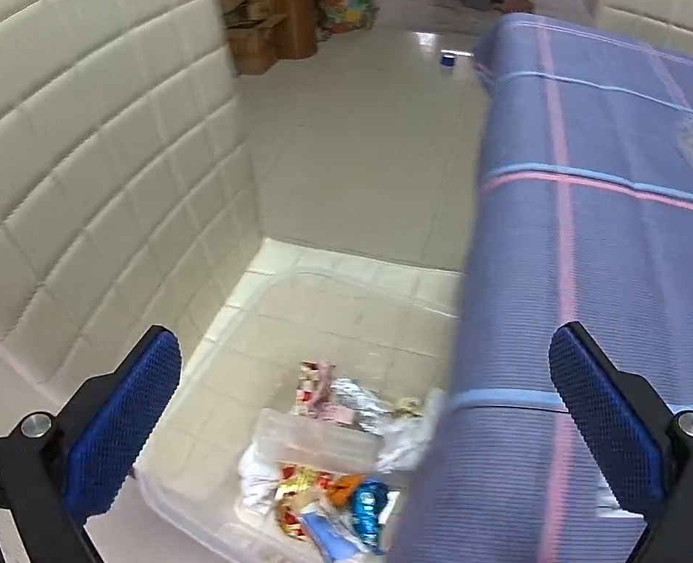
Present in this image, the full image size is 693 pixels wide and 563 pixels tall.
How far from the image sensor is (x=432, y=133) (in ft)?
5.354

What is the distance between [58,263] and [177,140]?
0.181m

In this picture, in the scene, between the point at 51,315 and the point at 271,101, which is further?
the point at 271,101

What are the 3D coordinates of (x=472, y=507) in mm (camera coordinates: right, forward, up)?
(48, 159, -92)

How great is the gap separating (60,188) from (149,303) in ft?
0.565

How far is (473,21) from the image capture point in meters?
2.442

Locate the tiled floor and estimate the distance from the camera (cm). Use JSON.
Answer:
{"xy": [366, 148], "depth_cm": 158.5}

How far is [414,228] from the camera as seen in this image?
1.323m

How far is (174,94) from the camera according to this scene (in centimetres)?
39.5

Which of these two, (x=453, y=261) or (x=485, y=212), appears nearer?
(x=485, y=212)

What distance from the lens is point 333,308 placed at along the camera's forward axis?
59.8cm

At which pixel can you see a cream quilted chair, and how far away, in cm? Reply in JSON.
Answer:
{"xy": [37, 148], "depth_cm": 27.3}

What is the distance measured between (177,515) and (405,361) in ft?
1.055

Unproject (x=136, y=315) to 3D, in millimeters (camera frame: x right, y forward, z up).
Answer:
(-215, 429, -41)

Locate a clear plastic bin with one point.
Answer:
(248, 322)

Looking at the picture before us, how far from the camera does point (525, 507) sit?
0.153 meters

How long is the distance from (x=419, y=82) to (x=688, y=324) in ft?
6.405

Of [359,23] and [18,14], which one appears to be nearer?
[18,14]

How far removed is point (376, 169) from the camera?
1506 mm

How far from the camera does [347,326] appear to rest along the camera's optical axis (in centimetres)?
57.6
